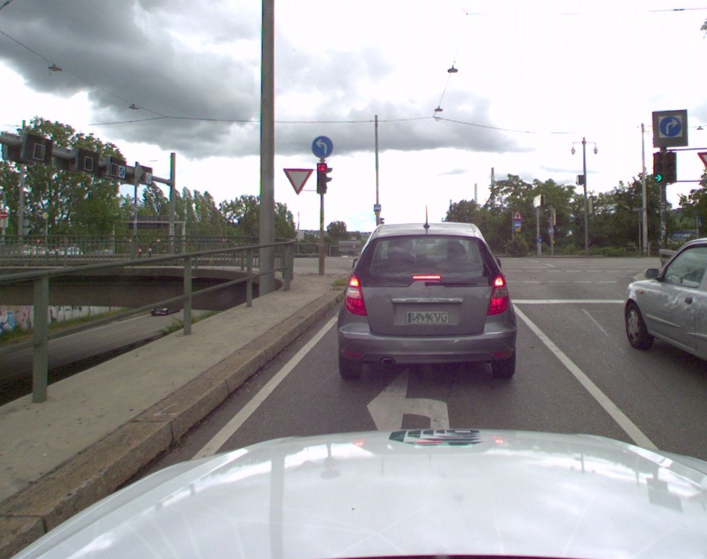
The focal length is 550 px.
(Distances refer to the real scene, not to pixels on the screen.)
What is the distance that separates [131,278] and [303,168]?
725cm

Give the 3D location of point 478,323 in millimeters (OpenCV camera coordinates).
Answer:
(1194, 402, 5124)

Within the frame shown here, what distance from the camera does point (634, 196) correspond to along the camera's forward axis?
153 feet

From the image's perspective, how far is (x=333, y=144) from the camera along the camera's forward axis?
50.8 feet

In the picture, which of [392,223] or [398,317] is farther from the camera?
[392,223]

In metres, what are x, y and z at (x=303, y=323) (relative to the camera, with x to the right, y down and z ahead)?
(-0.64, 0.59, 8.13)

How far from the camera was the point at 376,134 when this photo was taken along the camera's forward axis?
45974 millimetres

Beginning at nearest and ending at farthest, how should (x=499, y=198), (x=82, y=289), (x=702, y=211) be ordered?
(x=82, y=289), (x=702, y=211), (x=499, y=198)

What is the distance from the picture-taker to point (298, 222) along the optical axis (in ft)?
137

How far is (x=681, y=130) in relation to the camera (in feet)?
45.1

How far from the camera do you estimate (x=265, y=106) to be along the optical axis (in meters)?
11.9

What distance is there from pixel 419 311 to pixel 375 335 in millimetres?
455

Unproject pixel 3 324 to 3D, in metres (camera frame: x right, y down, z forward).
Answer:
(-27.98, 3.34, 50.04)

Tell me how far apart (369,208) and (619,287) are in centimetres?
3106

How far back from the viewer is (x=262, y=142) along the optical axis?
11.9 meters

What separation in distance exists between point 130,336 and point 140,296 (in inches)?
1280

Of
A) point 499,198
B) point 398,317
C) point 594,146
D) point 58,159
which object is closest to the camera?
point 398,317

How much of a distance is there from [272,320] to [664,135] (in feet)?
39.7

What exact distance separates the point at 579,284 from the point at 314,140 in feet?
26.8

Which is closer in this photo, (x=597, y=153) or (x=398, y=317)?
(x=398, y=317)

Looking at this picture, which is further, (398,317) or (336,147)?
(336,147)

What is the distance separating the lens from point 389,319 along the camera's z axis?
17.2 ft

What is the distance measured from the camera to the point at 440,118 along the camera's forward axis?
35.7m
